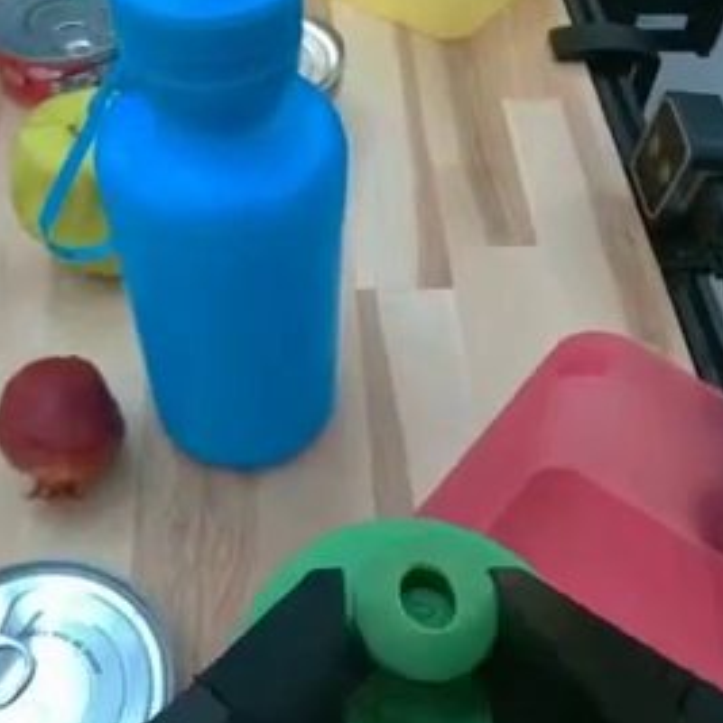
Q1. To bring the pomegranate into the middle of the view after focusing on the green bottle located at (410, 689), should I tell the operator to pan right or left? Answer in JSON.
A1. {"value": "left"}

Q2. Seen from in front of a backlit sign showing this photo, does the pomegranate appear to the right or left of the green bottle located at (410, 689)? Answer in JSON.
A2. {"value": "left"}

Q3. First claim: the pomegranate is not nearer the camera than the green bottle located at (410, 689). Second claim: the green bottle located at (410, 689) is not nearer the camera than the pomegranate. Which is mistaken, the first claim or the second claim? Answer in JSON.
A3. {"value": "the second claim"}

Q4. First claim: the pomegranate is nearer the camera than the green bottle located at (410, 689). Second claim: the green bottle located at (410, 689) is nearer the camera than the pomegranate. Which is true, the second claim or the first claim? Answer in JSON.
A4. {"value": "the second claim"}

